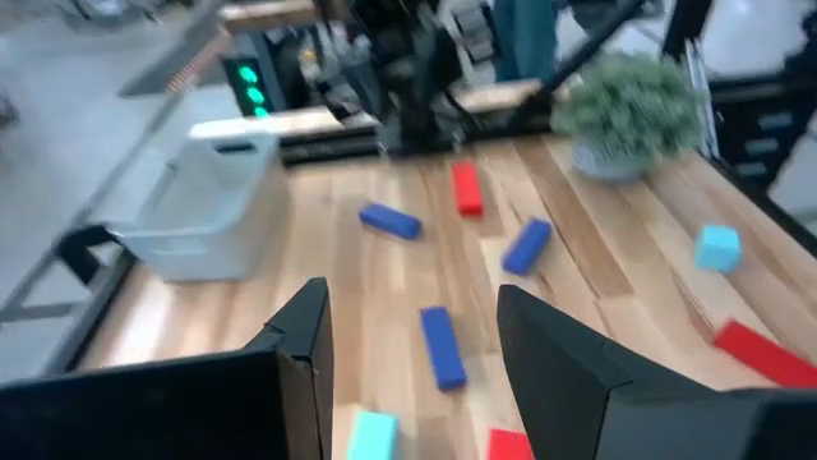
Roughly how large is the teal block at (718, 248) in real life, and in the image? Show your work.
True size ≈ 4.2 cm
Endpoints: (716, 269), (721, 226)
Apparent size = √((721 − 716)² + (269 − 226)²) = 43 px
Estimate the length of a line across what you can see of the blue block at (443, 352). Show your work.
True size ≈ 7.7 cm
Endpoints: (431, 307), (454, 389)
Apparent size = √((454 − 431)² + (389 − 307)²) = 85 px
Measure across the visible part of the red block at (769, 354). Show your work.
True size ≈ 2.6 cm
Endpoints: (759, 372), (776, 344)
Apparent size = √((776 − 759)² + (372 − 344)²) = 33 px
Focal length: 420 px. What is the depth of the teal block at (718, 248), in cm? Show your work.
Distance = focal length × true size ÷ apparent size = 420 × 4.2 ÷ 43 = 41.0 cm
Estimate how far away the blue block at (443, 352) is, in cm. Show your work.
Distance = focal length × true size ÷ apparent size = 420 × 7.7 ÷ 85 = 38.0 cm
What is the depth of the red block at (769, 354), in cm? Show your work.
Distance = focal length × true size ÷ apparent size = 420 × 2.6 ÷ 33 = 33.1 cm
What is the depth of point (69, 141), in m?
2.714
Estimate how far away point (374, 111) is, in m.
0.388
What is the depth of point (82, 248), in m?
0.485
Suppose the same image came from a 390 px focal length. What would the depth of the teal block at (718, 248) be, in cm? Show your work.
Distance = focal length × true size ÷ apparent size = 390 × 4.2 ÷ 43 = 38.1 cm
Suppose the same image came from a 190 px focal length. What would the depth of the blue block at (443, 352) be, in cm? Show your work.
Distance = focal length × true size ÷ apparent size = 190 × 7.7 ÷ 85 = 17.2 cm
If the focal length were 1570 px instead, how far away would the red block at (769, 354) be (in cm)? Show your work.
Distance = focal length × true size ÷ apparent size = 1570 × 2.6 ÷ 33 = 123.7 cm
